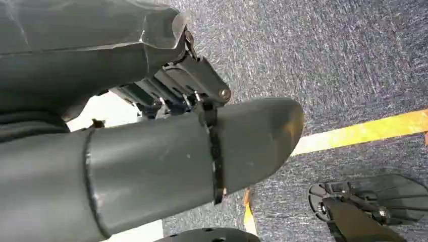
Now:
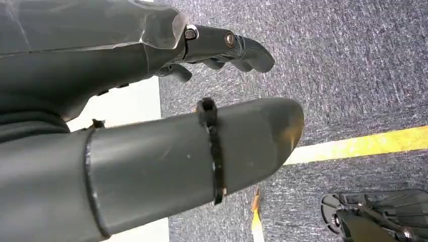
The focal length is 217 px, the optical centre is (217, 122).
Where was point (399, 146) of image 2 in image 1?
[377, 135]
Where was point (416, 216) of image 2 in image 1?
[394, 199]
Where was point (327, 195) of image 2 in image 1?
[313, 185]
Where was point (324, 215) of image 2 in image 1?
[312, 204]
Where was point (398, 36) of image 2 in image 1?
[372, 31]
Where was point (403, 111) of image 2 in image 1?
[379, 102]
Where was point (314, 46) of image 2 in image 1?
[296, 43]
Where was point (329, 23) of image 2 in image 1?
[309, 21]
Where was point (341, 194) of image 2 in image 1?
[327, 183]
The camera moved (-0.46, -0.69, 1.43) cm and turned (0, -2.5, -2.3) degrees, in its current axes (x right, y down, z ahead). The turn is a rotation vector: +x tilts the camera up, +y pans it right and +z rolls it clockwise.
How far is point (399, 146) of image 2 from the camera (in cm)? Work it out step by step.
In image 1: (377, 135)
Lens distortion: small
With the camera's turn undone = (377, 135) rotated by (0, 2.5, 2.3) degrees = (391, 142)
Shift in x = 391 - 399 = -8 px, too small to triangulate
Depth by eye ≈ 42.6 cm
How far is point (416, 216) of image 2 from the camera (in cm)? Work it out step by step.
In image 1: (394, 199)
Lens distortion: small
With the camera's turn undone = (394, 199) rotated by (0, 2.5, 2.3) degrees = (407, 209)
Shift in x = 407 - 416 = -9 px, too small to triangulate
Depth by eye ≈ 39.6 cm
